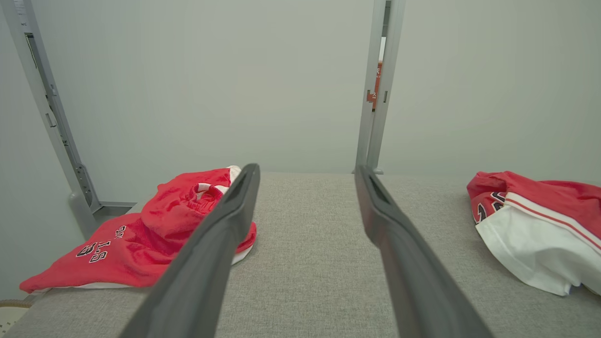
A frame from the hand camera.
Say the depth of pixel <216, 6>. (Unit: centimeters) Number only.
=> 60.4
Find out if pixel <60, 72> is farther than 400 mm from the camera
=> Yes
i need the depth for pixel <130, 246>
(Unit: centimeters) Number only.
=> 27.1
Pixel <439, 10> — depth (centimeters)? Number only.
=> 60.5
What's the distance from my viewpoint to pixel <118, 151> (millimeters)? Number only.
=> 783
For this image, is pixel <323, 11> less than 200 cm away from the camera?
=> Yes
